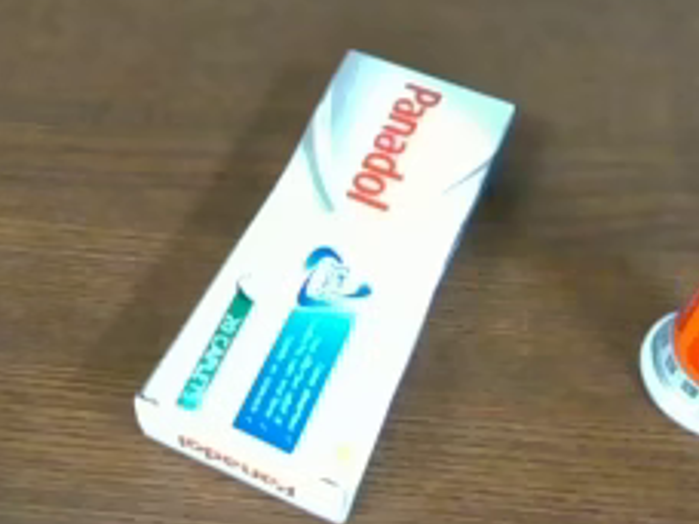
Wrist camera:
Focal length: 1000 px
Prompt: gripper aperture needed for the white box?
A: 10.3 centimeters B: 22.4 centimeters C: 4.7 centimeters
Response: C

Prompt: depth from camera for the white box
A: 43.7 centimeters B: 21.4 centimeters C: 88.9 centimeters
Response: B

